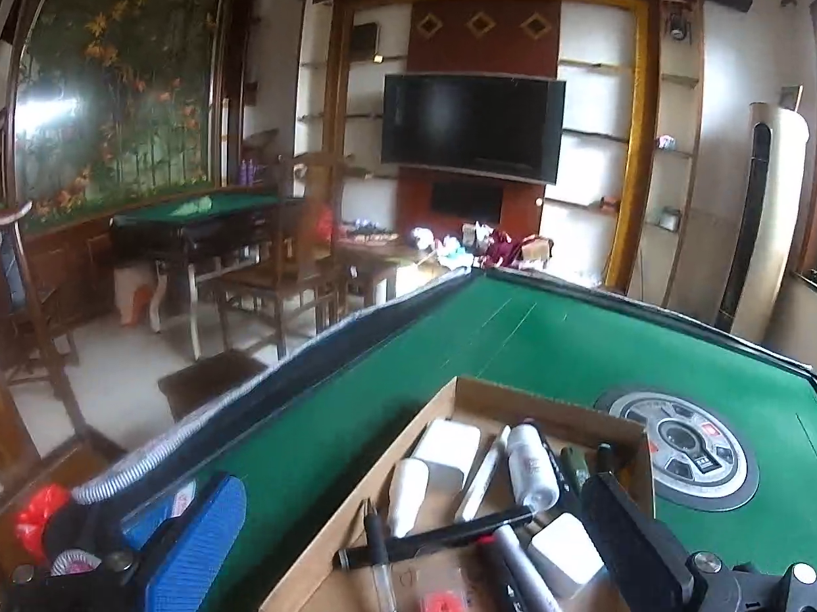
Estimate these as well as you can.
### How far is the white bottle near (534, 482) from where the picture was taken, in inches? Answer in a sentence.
The estimated depth of the white bottle near (534, 482) from the camera is 11.0 in.

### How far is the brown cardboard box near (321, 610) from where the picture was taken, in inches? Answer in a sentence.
The estimated depth of the brown cardboard box near (321, 610) from the camera is 8.3 in.

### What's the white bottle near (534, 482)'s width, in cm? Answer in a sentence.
The physical width of the white bottle near (534, 482) comes out to 3.3 cm.

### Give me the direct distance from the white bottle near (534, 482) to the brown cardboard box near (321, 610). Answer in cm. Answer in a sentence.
Between the white bottle near (534, 482) and the brown cardboard box near (321, 610), the distance is 17.4 cm.

